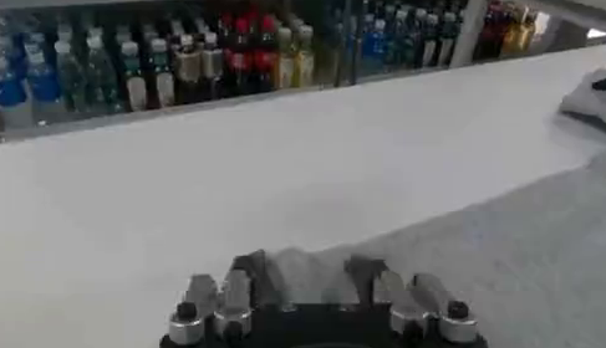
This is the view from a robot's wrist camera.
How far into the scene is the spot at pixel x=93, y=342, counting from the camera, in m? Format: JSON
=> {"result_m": 0.187}
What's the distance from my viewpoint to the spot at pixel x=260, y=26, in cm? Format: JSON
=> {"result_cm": 114.4}
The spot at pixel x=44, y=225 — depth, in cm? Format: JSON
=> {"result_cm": 24.0}
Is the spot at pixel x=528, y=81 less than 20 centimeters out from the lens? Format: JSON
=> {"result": false}
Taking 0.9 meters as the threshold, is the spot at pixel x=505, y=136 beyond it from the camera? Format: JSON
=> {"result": false}
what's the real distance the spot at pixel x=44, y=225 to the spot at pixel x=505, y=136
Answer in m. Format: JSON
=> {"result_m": 0.366}
